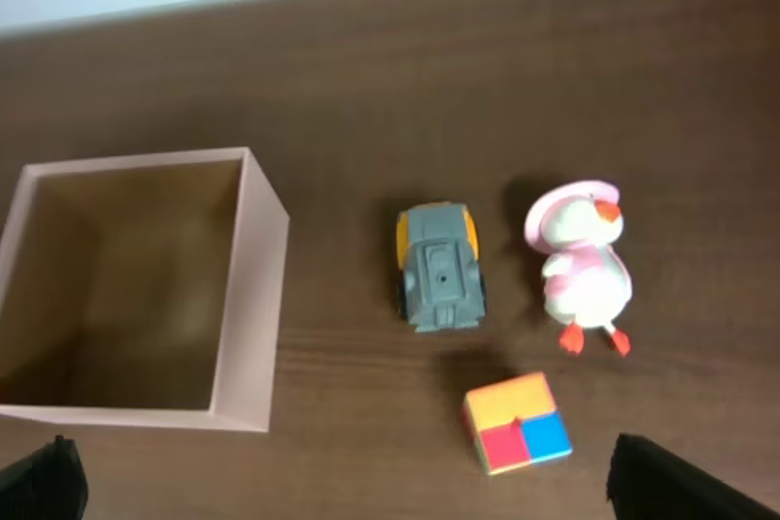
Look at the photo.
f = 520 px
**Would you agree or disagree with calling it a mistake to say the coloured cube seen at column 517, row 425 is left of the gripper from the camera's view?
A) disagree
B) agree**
B)

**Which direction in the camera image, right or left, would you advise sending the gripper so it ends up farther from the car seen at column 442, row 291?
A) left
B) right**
A)

